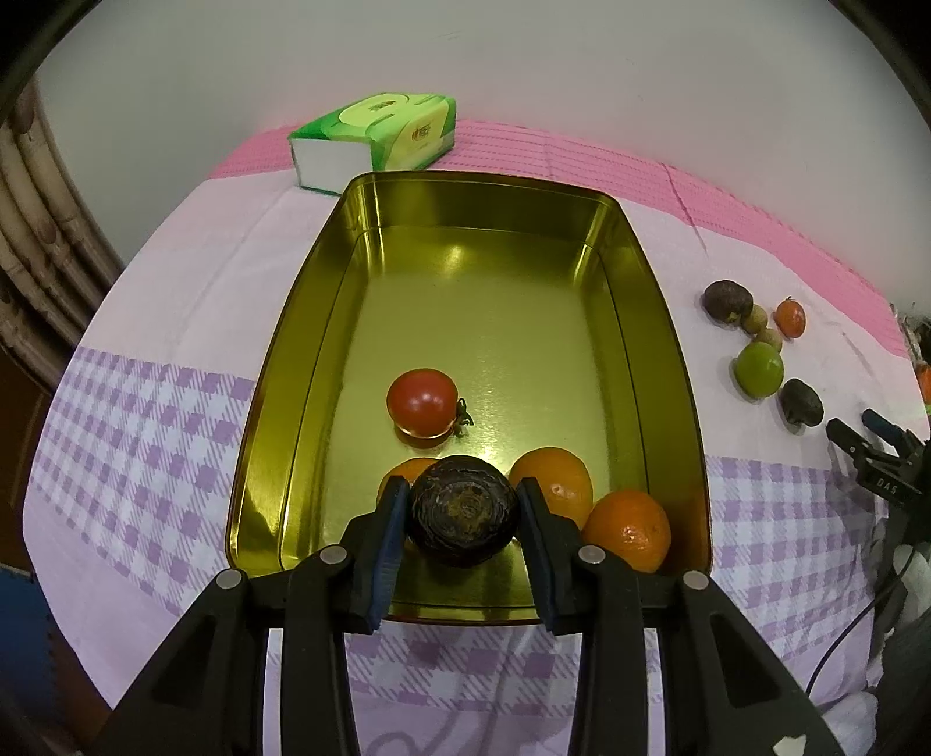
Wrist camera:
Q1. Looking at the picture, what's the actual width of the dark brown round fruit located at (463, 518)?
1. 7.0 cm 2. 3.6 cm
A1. 2

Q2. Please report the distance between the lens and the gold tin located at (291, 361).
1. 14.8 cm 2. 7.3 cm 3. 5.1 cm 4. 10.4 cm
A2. 1

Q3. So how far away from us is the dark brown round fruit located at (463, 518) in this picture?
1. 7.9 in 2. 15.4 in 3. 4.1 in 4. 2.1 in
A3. 3

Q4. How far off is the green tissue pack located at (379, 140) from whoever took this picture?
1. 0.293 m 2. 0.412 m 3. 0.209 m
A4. 3

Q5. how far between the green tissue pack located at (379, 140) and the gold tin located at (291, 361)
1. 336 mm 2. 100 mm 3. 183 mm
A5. 3

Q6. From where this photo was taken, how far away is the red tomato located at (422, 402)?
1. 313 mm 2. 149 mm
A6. 2

